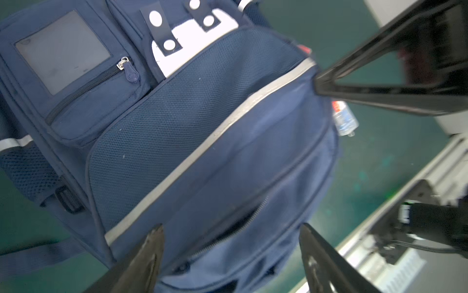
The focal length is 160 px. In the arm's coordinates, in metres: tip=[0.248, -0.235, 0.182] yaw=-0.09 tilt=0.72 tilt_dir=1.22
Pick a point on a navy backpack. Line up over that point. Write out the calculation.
Navy backpack: at (166, 120)
Where the gripper would land: (208, 201)
Offset right in the picture ≈ -0.055 m
Offset up in the picture ≈ 0.087 m
Picture right, in the arm's axes = (cos(yaw), sin(yaw)) = (cos(-0.09), sin(-0.09)) = (0.996, -0.090)
Picture up, in the arm's axes = (-sin(yaw), cos(yaw)) = (0.090, 0.996)
Move = offset right × picture right + offset up × picture up = -0.055 × (0.996, -0.090) + 0.087 × (0.090, 0.996) = (-0.047, 0.092) m
Goal = tip + move = (0.248, -0.235) + (-0.047, 0.092) = (0.201, -0.143) m
Distance to move = √((-0.047)² + 0.092²) = 0.103 m
Lined up to begin with (within 0.02 m)? 0.103 ≥ 0.02, so no
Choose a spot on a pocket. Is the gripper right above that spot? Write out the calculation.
Pocket: at (80, 77)
Where the gripper would land: (208, 201)
Offset right in the picture ≈ -0.163 m
Offset up in the picture ≈ 0.143 m
Picture right, in the arm's axes = (cos(yaw), sin(yaw)) = (cos(-0.09), sin(-0.09)) = (0.996, -0.090)
Picture up, in the arm's axes = (-sin(yaw), cos(yaw)) = (0.090, 0.996)
Move = offset right × picture right + offset up × picture up = -0.163 × (0.996, -0.090) + 0.143 × (0.090, 0.996) = (-0.149, 0.157) m
Goal = tip + move = (0.248, -0.235) + (-0.149, 0.157) = (0.099, -0.078) m
Distance to move = √((-0.149)² + 0.157²) = 0.216 m
Lined up (within 0.02 m)? 0.216 ≥ 0.02, so no
